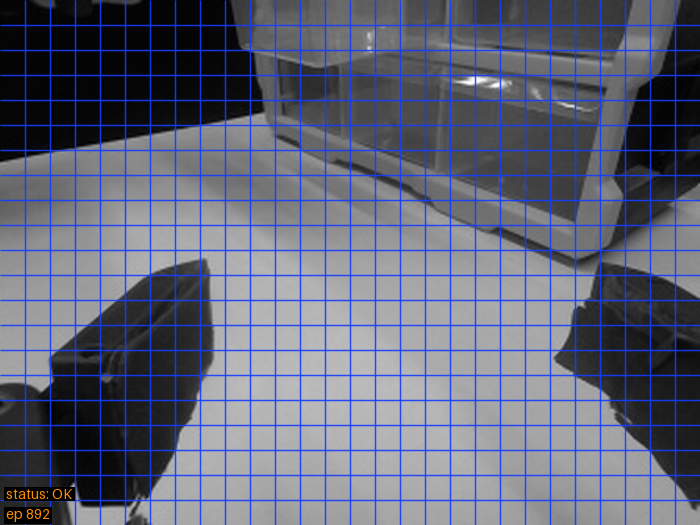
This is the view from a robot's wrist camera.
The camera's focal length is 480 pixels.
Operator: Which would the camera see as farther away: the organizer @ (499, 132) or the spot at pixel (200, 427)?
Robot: organizer @ (499, 132)
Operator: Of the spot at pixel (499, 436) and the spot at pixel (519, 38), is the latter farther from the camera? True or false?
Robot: true
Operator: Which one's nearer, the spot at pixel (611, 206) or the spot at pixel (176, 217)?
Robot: spot at pixel (611, 206)
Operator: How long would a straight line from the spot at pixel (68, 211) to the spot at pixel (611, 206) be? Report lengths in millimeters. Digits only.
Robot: 410
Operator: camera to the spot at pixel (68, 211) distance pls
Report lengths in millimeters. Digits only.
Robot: 403
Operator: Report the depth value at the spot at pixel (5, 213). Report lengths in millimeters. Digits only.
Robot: 406
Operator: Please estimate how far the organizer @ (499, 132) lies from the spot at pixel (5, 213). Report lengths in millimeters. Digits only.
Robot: 409
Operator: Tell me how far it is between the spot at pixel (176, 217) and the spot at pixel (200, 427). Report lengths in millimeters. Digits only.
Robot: 221
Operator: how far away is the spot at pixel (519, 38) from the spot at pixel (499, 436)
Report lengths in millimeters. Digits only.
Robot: 228
